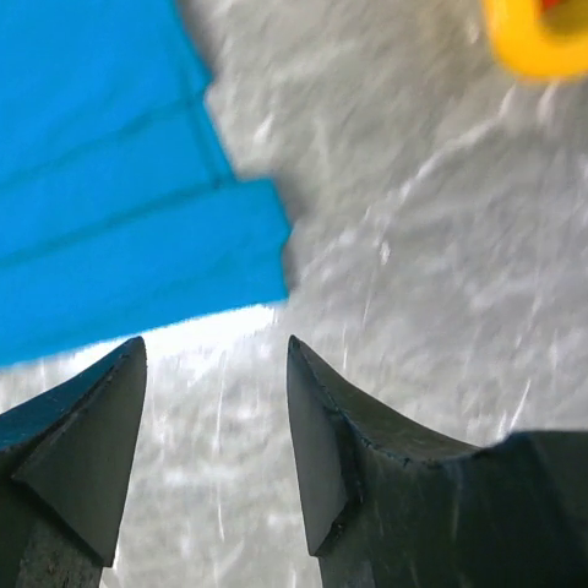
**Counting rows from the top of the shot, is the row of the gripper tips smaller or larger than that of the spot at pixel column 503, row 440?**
Smaller

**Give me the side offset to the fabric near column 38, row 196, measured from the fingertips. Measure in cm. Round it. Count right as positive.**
-10

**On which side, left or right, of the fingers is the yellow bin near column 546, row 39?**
right

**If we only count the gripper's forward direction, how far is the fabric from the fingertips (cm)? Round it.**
12

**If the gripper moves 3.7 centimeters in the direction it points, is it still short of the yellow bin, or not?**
Yes

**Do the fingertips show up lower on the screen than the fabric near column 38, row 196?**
Yes

